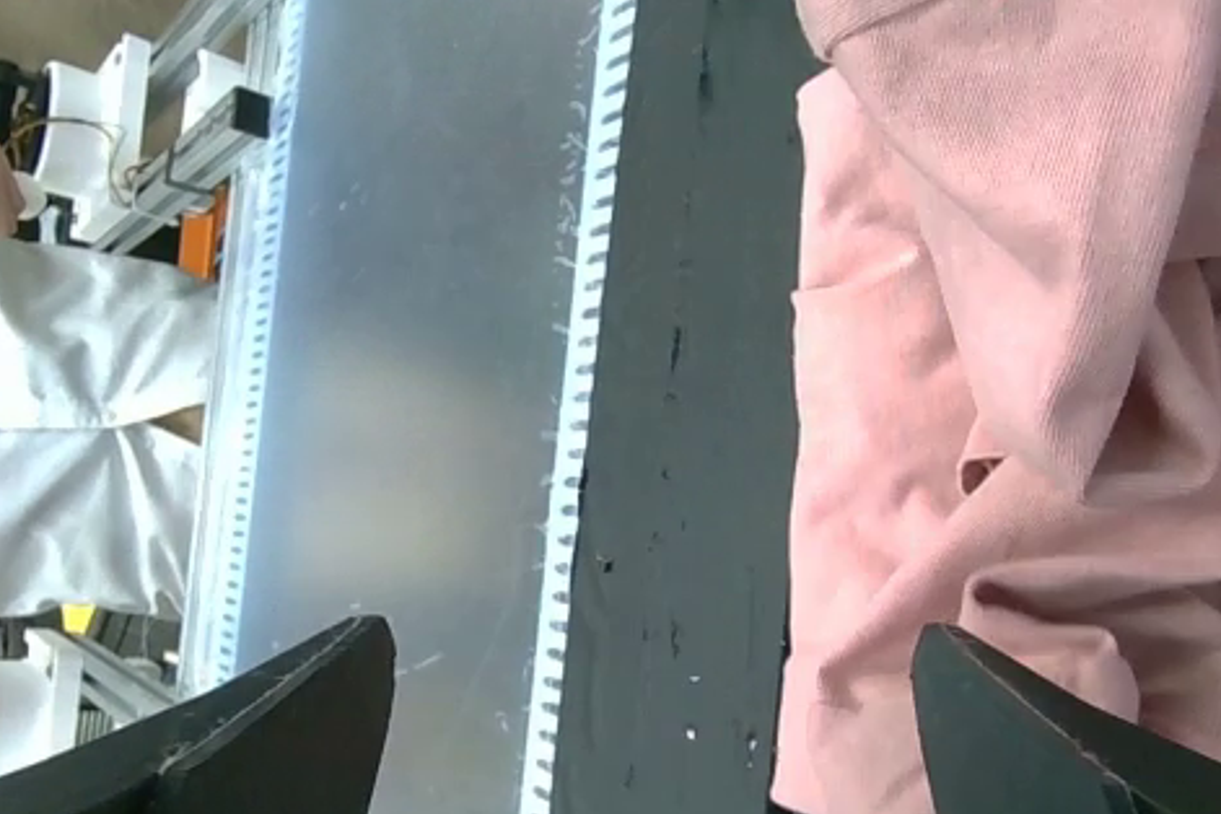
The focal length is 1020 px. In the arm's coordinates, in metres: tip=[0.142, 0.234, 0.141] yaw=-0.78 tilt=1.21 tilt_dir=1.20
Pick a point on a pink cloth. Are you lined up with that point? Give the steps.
Pink cloth: pixel (1141, 356)
Where the gripper would land if it went straight down: (887, 661)
Error right in the picture: about 0.058 m
Error up in the picture: about 0.041 m
Picture right, in the arm's axes = (cos(yaw), sin(yaw)) = (cos(-0.78), sin(-0.78)) = (0.711, -0.703)
Picture up, in the arm's axes = (-sin(yaw), cos(yaw)) = (0.703, 0.711)
Move = error right * picture right + error up * picture up = 0.058 * (0.711, -0.703) + 0.041 * (0.703, 0.711) = (0.070, -0.012) m
Target = tip + move = (0.142, 0.234) + (0.070, -0.012) = (0.212, 0.222) m
Distance to move = sqrt(0.070^2 + (-0.012)^2) = 0.071 m
Lined up (within 0.02 m)? 0.071 >= 0.02, so no
